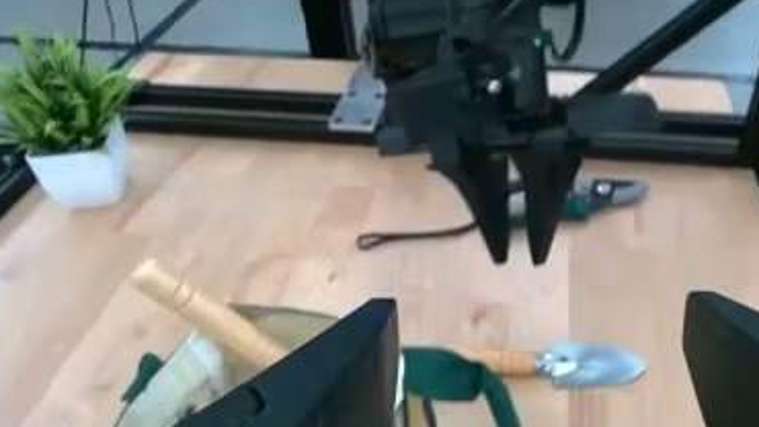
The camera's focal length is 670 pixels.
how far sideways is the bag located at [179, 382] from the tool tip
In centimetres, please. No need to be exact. My estimate is 16cm left.
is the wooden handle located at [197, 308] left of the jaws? Yes.
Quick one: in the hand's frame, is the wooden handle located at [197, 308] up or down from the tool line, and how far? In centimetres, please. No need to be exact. You'd move 11cm down.
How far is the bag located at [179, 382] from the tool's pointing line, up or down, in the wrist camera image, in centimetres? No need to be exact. Moving 14cm down aligns it.
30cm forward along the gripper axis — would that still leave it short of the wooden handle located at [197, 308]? No.
